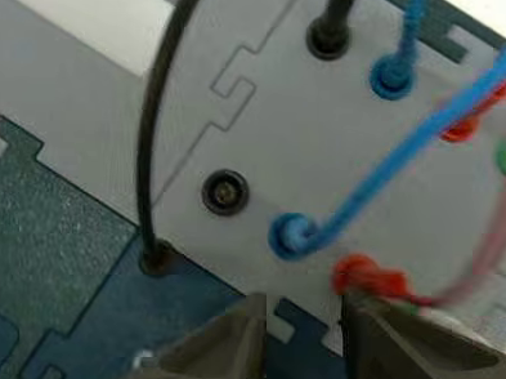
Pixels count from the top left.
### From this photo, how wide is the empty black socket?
1.3 centimetres

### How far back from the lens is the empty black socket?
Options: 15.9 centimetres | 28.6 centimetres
15.9 centimetres

